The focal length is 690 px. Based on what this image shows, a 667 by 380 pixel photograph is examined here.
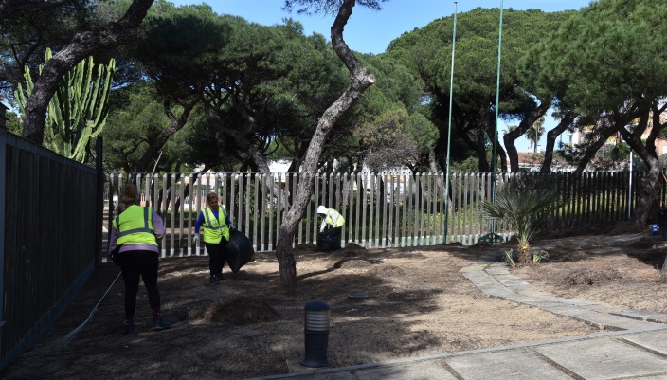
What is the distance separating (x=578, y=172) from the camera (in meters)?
20.2

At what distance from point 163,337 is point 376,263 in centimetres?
612

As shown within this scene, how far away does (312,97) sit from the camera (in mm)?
23922

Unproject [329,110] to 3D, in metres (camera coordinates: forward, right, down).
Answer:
(10.51, -0.06, -1.21)

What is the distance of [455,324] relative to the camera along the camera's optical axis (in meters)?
7.30

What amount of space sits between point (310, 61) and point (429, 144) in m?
11.3

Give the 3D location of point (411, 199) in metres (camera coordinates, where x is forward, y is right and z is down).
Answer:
(17.44, 1.97, 0.24)

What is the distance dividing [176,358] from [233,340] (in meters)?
0.67

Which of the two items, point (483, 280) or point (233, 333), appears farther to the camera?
point (483, 280)

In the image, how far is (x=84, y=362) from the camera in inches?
235

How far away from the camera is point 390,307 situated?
28.6ft

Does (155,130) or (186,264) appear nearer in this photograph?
(186,264)

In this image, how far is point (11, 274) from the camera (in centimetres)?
579

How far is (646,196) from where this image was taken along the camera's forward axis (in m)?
19.3

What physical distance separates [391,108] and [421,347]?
2460 centimetres

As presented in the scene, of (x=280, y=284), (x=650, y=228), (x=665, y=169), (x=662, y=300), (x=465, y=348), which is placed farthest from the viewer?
(x=665, y=169)

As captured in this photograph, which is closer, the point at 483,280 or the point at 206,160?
the point at 483,280

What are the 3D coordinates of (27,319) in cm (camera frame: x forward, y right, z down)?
(649, -288, 122)

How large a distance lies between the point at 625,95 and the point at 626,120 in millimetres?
3580

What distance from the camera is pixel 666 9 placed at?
49.0ft

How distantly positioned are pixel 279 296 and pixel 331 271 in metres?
2.29

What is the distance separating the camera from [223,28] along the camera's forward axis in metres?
21.8

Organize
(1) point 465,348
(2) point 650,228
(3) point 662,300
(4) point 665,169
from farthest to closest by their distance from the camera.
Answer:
(4) point 665,169 > (2) point 650,228 > (3) point 662,300 > (1) point 465,348
